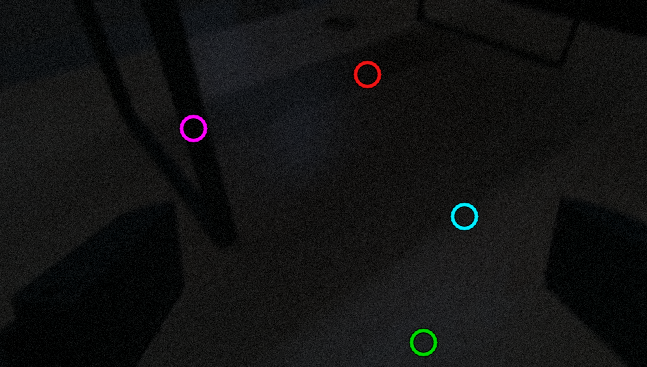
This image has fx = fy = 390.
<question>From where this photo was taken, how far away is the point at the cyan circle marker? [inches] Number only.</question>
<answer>9.1</answer>
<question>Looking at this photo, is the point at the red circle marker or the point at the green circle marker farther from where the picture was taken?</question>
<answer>point at the red circle marker</answer>
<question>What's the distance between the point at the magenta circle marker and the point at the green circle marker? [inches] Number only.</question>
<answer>5.4</answer>
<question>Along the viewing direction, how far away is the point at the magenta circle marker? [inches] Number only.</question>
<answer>6.7</answer>
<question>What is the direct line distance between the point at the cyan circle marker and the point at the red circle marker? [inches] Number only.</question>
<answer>7.8</answer>
